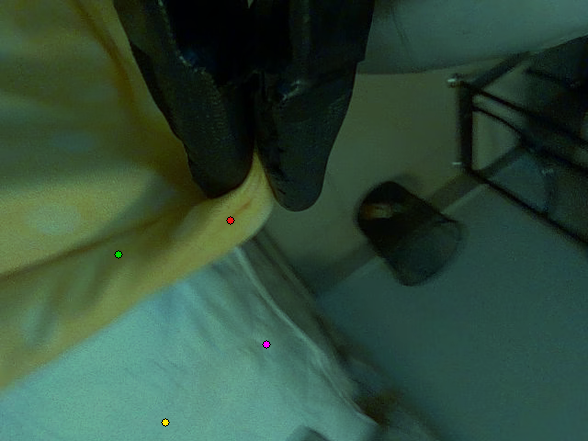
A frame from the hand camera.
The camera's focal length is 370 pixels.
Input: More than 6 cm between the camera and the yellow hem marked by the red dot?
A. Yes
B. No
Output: A. Yes
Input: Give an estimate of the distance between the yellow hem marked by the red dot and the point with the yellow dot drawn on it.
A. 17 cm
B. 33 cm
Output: B. 33 cm
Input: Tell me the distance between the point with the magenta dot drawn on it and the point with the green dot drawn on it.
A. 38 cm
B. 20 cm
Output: A. 38 cm
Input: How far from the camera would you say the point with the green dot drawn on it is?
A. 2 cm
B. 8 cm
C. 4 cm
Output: B. 8 cm
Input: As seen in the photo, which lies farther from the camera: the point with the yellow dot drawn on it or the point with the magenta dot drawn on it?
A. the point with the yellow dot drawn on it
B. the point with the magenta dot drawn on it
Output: B. the point with the magenta dot drawn on it
